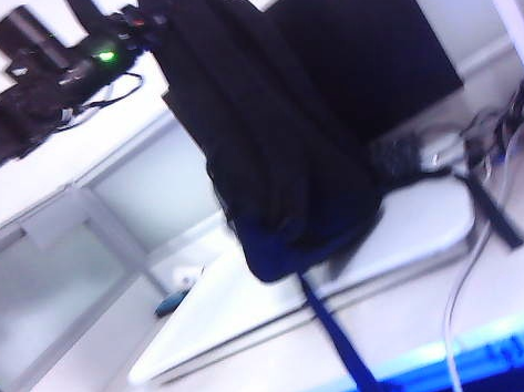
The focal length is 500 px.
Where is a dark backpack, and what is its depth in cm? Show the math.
Position in the image: (297, 188)
Opposite edges: (197, 141), (311, 84)
Size in pixels = sqrt((311 - 197)^2 + (141 - 84)^2) = 127 px
Real size ≈ 20.9 cm
Distance from the camera = focal length * real size / size in pixels = 500 * 20.9 / 127 = 82.3 cm
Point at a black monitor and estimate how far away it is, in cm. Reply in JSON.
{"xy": [363, 39], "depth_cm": 93.5}
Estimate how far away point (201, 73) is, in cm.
73.6
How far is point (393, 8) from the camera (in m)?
0.896
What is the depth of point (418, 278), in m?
0.754
